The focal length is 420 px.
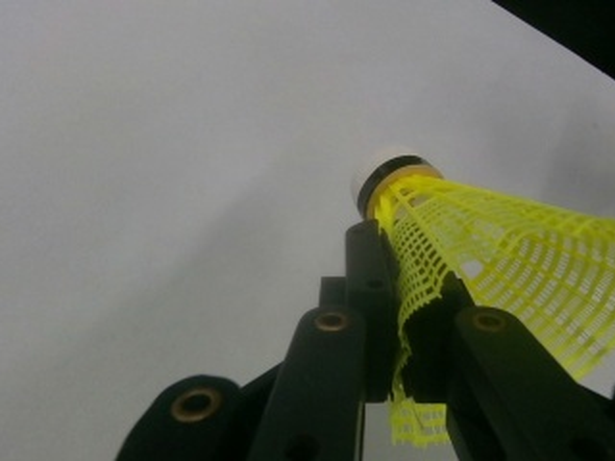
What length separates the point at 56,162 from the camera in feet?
0.578

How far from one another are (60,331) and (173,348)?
3.6 centimetres

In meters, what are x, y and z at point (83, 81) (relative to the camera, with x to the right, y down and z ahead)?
(-0.103, -0.069, 0.201)

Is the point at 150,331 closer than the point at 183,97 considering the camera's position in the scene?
Yes

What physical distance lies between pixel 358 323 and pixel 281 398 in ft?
0.068

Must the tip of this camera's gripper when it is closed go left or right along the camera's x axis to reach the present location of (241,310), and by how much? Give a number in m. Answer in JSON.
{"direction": "left", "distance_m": 0.046}

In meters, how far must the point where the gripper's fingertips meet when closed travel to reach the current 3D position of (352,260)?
0.023

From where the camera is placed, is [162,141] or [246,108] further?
[246,108]

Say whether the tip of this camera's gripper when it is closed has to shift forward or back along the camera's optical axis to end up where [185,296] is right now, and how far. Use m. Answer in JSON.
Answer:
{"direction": "forward", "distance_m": 0.048}

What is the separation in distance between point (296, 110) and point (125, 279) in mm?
122

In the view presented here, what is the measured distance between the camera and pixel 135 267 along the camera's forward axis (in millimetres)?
161

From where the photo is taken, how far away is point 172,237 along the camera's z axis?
0.558 ft

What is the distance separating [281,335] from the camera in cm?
15.9

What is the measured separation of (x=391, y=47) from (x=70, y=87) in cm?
19.2

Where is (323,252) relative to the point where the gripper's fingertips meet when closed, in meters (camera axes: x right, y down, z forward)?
(-0.013, 0.003, 0.071)

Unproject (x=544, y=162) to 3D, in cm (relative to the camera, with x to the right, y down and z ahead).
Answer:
(15.2, -4.4, 25.2)

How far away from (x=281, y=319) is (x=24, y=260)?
3.64 inches

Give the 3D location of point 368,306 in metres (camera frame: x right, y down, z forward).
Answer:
(0.012, 0.014, 0.078)

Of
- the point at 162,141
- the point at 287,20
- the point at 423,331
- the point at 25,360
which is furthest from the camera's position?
the point at 287,20

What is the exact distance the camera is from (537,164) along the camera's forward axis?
0.817 ft

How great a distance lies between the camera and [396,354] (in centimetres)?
7.9

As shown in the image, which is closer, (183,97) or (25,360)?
(25,360)

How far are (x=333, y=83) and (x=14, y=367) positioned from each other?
19.8 centimetres

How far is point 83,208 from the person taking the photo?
0.168m

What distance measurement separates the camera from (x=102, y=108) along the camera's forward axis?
0.196 metres

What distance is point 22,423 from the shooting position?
0.129m

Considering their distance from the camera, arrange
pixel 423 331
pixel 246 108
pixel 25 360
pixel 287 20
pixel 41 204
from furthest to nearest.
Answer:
pixel 287 20 > pixel 246 108 > pixel 41 204 > pixel 25 360 > pixel 423 331
